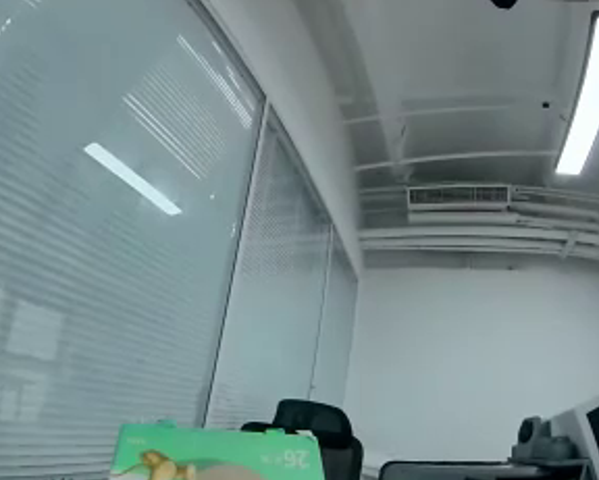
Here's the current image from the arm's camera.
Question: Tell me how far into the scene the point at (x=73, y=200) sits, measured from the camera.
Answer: It's about 549mm away.

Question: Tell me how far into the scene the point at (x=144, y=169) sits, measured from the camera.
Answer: It's about 750mm away.

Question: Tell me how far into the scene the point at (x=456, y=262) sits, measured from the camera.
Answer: It's about 3202mm away.

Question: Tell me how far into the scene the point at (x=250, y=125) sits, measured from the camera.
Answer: It's about 1325mm away.

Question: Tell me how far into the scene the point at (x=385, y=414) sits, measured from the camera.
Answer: It's about 2509mm away.

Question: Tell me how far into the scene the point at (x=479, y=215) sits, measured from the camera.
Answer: It's about 2835mm away.

